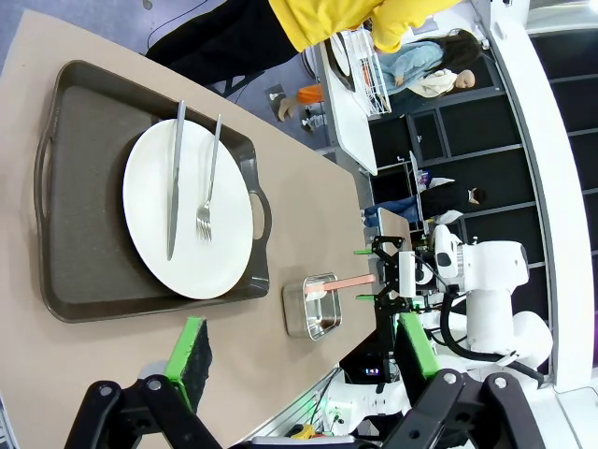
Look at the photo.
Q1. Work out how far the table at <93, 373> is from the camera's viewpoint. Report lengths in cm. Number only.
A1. 29.2

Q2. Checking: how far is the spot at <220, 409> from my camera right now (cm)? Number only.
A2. 44.7

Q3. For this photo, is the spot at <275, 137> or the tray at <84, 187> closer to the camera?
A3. tray at <84, 187>

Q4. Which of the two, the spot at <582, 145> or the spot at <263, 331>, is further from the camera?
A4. spot at <582, 145>

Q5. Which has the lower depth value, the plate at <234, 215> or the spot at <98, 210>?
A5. spot at <98, 210>

